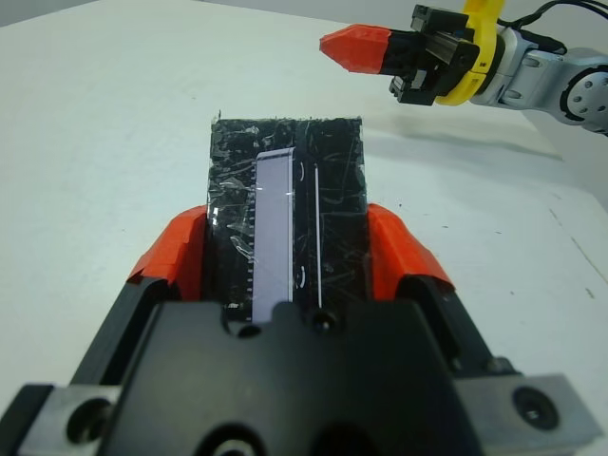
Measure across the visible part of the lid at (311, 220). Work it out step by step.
Real span ~ 6.1 cm
Opposite edges: (209, 220), (367, 220)
Apparent span = 367 - 209 = 158 px
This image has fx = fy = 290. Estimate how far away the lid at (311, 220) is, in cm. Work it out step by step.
Depth = focal length * real span / apparent span = 290 * 6.1 / 158 = 11.2 cm
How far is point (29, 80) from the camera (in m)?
0.279
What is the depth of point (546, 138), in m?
0.298
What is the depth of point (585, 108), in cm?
21.9
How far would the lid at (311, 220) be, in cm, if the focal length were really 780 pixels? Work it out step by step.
Depth = focal length * real span / apparent span = 780 * 6.1 / 158 = 30.1 cm
